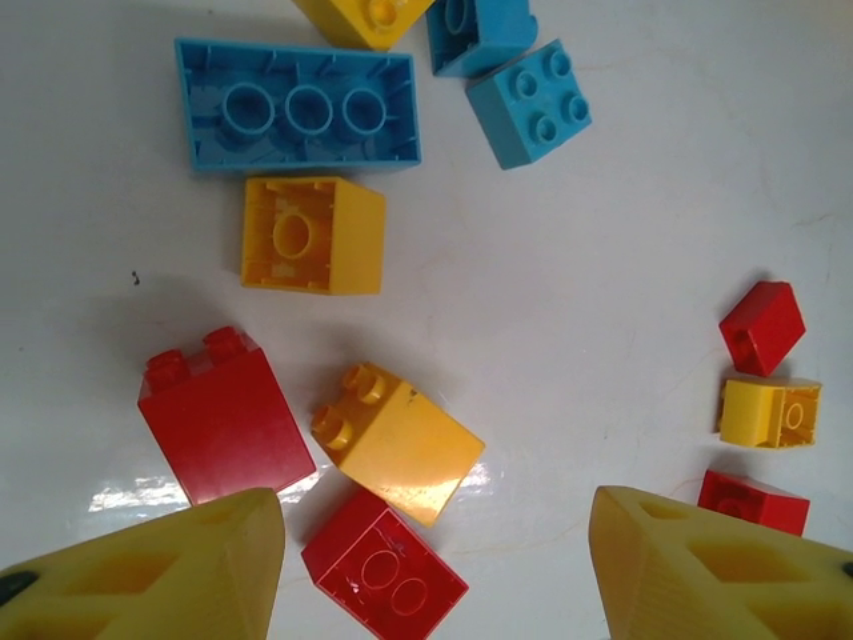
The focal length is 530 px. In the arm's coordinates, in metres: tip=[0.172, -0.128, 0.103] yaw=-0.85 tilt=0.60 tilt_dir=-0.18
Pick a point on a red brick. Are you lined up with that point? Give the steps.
Red brick: pixel (384, 574)
Spot straight below the gripper: (325, 420)
Error right in the image ≈ 0.017 m
Error up in the image ≈ -0.052 m
Image right, in the arm's axes = (cos(yaw), sin(yaw)) = (cos(-0.85), sin(-0.85)) = (0.660, -0.751)
Image up, in the arm's axes = (-sin(yaw), cos(yaw)) = (0.751, 0.660)
Move = error right × image right + error up × image up = 0.017 × (0.660, -0.751) + (-0.052) × (0.751, 0.660) = (-0.028, -0.047) m
New position = tip + move = (0.172, -0.128) + (-0.028, -0.047) = (0.144, -0.175) m
Distance to move = √((-0.028)² + (-0.047)²) = 0.055 m
Lined up (within 0.02 m)? 0.055 ≥ 0.02, so no
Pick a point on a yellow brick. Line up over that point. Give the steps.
Yellow brick: pixel (396, 440)
Spot straight below the gripper: (325, 420)
Error right in the image ≈ 0.018 m
Error up in the image ≈ -0.007 m
Image right, in the arm's axes = (cos(yaw), sin(yaw)) = (cos(-0.85), sin(-0.85)) = (0.660, -0.751)
Image up, in the arm's axes = (-sin(yaw), cos(yaw)) = (0.751, 0.660)
Move = error right × image right + error up × image up = 0.018 × (0.660, -0.751) + (-0.007) × (0.751, 0.660) = (0.007, -0.018) m
New position = tip + move = (0.172, -0.128) + (0.007, -0.018) = (0.179, -0.146) m
Distance to move = √(0.007² + (-0.018)²) = 0.019 m
Lined up to begin with (within 0.02 m)? 0.019 < 0.02, so yes
